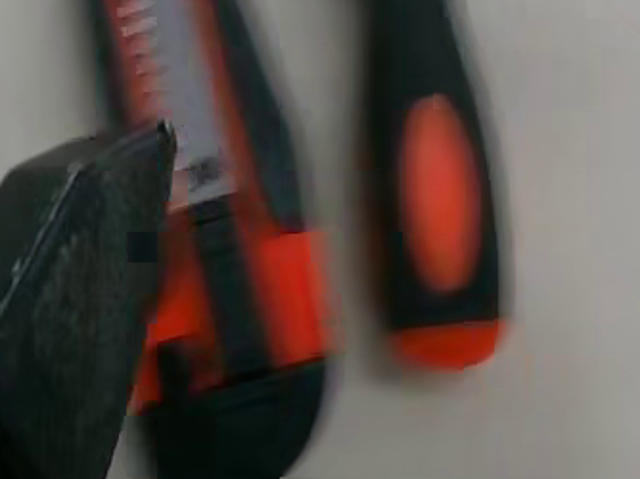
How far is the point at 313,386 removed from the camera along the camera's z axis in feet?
0.438

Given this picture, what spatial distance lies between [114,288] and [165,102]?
78mm

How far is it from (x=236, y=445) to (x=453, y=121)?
0.071 meters

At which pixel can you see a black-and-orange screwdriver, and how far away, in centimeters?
(432, 184), 14.0 centimeters

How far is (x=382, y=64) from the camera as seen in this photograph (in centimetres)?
14.8

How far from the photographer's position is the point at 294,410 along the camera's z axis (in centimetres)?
13.3

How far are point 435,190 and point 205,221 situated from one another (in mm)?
43

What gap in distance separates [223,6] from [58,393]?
4.10 inches

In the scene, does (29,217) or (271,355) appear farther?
(271,355)

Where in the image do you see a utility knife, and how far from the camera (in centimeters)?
(204, 106), 14.9 centimeters

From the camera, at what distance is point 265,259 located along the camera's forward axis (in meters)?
0.139

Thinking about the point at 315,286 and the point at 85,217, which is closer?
the point at 85,217

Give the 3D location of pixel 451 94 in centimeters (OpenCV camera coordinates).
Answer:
(2.6, -2.9, 14.6)

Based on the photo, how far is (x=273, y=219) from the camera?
0.140 meters

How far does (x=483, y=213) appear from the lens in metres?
0.139

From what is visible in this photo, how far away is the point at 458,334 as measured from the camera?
13.5 cm

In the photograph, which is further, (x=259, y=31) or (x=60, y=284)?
(x=259, y=31)

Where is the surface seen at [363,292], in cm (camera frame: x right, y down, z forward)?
(0.8, 1.0, 14.1)

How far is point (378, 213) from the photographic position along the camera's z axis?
14.2cm
